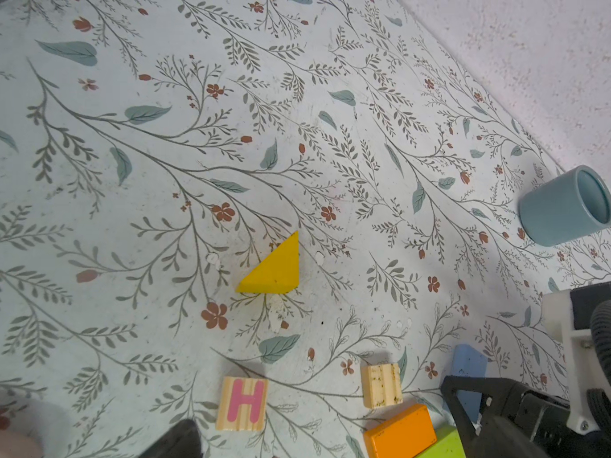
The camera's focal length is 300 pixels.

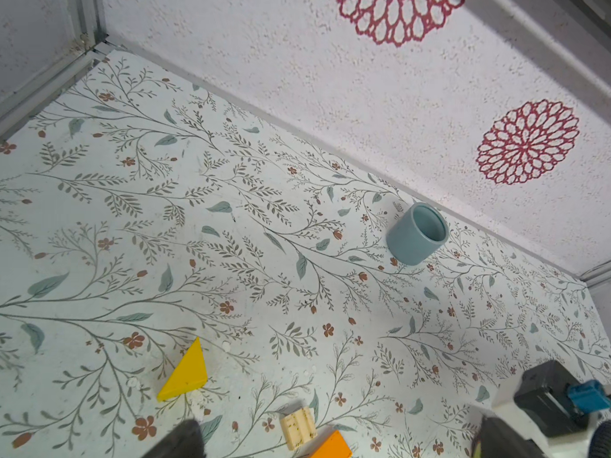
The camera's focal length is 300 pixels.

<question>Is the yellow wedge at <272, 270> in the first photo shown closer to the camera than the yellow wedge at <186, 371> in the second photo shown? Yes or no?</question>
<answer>yes</answer>
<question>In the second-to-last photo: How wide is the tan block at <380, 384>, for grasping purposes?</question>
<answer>32 mm</answer>
